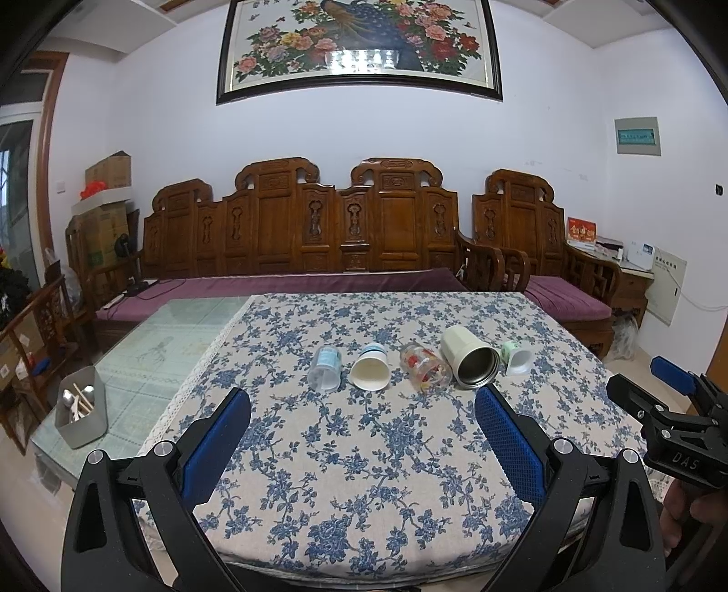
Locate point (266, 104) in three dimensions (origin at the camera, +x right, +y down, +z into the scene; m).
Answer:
(-0.588, -1.238, 1.288)

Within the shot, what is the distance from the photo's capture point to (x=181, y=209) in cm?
147.4

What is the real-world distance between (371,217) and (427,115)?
0.728 metres

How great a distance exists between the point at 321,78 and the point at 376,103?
0.375 meters

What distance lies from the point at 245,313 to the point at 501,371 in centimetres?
71.2

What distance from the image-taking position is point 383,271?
1.511m

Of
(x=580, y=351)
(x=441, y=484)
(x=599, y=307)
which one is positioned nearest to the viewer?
(x=441, y=484)

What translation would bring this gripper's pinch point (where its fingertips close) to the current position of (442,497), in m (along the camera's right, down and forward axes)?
(0.103, 0.208, 0.163)

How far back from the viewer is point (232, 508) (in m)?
0.264

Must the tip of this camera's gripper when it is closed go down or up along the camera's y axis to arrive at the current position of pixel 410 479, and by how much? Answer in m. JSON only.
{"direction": "down", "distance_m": 0.194}

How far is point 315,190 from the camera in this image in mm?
1475

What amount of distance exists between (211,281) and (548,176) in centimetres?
222.7

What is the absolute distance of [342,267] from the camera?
61.31 inches

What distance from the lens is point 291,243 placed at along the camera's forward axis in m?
1.533

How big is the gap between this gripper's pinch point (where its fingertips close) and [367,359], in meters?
0.357

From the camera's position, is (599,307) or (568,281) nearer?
(599,307)

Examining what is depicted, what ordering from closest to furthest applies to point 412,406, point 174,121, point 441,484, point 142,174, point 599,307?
point 441,484
point 412,406
point 599,307
point 174,121
point 142,174

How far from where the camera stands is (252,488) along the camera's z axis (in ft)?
0.981

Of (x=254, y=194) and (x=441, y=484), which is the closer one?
(x=441, y=484)

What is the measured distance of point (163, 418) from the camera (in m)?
0.388

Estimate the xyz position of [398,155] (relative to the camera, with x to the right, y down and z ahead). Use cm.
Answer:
(20.1, -88.6, 142.6)

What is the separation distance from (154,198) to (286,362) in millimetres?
1800

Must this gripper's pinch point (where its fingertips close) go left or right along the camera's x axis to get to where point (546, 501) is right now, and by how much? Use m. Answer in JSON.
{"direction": "right", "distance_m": 0.047}

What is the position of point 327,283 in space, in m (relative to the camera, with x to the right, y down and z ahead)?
(-0.174, -0.127, 1.358)

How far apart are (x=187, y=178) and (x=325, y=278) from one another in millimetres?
1202

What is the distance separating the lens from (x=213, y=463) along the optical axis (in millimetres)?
75

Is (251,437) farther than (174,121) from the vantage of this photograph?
No
